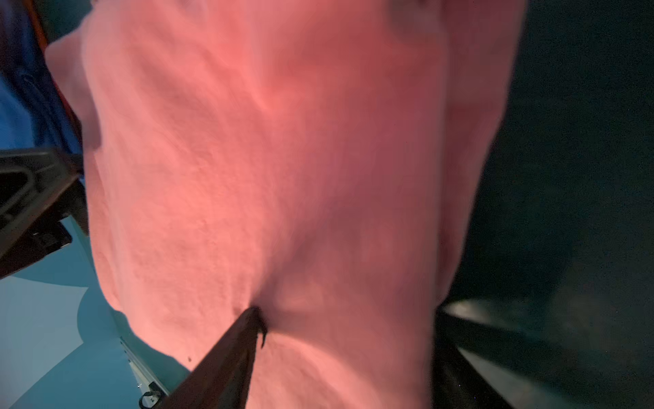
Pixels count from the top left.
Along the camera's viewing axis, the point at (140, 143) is 9.2 cm out.
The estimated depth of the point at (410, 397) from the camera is 6.9 cm.
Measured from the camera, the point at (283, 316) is 8.5 cm away.
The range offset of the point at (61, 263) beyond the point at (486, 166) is 45.6 cm.
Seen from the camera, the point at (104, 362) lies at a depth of 61.2 cm.
